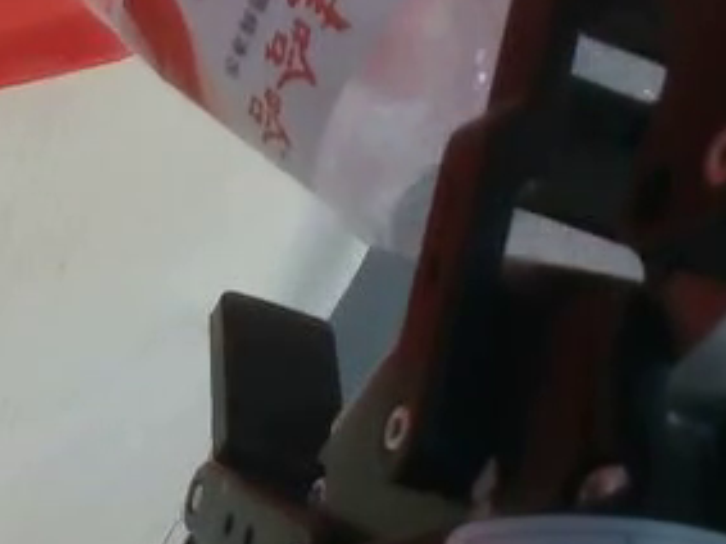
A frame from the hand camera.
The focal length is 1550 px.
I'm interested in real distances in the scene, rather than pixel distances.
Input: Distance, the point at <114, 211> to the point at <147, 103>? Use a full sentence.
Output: The distance from the point at <114, 211> to the point at <147, 103> is 4.9 cm.
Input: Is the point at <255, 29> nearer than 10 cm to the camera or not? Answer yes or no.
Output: no
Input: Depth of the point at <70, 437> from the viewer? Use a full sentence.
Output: The range from the camera to the point at <70, 437> is 65.3 cm.
